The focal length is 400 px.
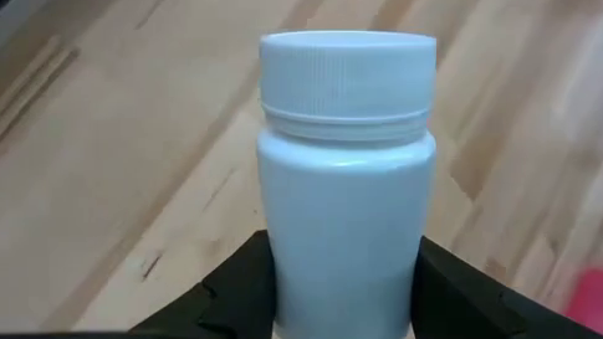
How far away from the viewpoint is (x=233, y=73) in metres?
0.20

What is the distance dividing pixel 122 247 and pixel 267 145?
12.7 cm

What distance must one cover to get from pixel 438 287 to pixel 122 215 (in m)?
0.14

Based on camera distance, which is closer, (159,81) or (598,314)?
(159,81)

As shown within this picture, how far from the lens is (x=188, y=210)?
0.19 meters

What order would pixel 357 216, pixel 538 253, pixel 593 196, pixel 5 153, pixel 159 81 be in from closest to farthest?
pixel 357 216
pixel 5 153
pixel 159 81
pixel 538 253
pixel 593 196

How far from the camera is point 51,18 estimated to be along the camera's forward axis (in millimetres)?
163

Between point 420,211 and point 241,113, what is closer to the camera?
point 420,211

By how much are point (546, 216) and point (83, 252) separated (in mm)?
351

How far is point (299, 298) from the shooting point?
0.292 ft

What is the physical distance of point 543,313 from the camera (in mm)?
64

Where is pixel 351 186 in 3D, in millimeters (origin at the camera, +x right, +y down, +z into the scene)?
(9, 3, 76)

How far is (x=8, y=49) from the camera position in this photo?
0.16 meters

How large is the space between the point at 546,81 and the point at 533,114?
3.3cm

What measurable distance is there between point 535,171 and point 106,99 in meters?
0.32

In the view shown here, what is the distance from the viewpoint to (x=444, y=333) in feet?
0.26

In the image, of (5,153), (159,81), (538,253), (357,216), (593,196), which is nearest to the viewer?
(357,216)

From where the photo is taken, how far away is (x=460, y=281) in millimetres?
76

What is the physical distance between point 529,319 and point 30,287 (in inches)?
7.03

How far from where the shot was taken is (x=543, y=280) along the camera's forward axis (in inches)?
13.61

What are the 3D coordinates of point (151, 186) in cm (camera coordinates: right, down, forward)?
(-6.8, 0.8, 18.4)

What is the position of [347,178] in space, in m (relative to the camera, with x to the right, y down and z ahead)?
(0.009, 0.002, 0.076)

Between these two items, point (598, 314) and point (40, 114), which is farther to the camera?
point (598, 314)
